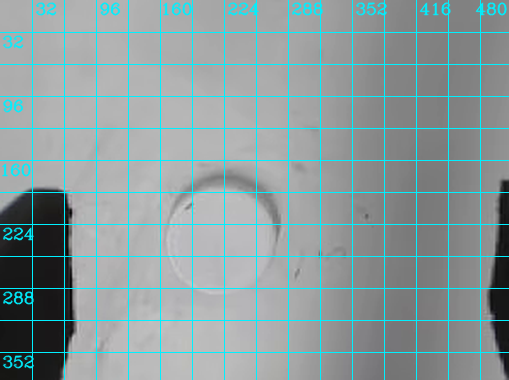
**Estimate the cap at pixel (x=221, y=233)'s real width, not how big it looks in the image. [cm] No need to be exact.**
4

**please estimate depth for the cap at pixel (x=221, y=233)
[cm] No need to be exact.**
30

